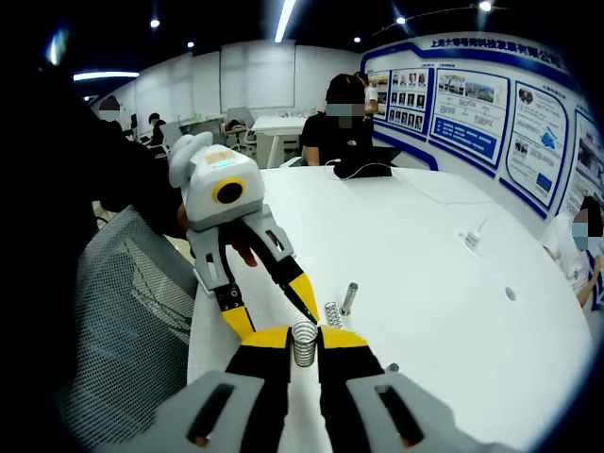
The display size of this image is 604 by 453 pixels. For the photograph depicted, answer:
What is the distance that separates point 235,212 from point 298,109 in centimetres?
460.6

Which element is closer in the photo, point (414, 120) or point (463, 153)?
point (463, 153)

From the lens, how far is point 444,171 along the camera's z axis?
6.812 ft

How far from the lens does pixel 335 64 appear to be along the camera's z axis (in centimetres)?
329.8

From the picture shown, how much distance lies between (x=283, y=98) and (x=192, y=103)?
207.8cm

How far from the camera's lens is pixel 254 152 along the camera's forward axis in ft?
12.018

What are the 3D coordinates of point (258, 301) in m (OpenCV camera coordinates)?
(-0.067, 0.097, 0.266)

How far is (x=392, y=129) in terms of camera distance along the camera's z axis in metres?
3.008

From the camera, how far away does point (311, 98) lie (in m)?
3.751

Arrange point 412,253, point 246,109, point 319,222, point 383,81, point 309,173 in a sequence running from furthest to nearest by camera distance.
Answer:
point 246,109, point 383,81, point 309,173, point 319,222, point 412,253

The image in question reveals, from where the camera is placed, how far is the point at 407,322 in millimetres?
235

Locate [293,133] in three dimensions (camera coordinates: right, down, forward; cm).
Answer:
(-12.6, -101.0, 183.3)

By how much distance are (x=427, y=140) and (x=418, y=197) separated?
249.2 cm

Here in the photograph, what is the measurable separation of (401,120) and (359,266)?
11.184ft

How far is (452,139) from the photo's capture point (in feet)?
5.816

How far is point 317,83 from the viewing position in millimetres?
3548

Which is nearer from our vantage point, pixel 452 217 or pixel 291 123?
pixel 452 217

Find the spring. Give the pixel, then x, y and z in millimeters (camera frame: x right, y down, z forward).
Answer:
(303, 343), at (-1, 70, 113)
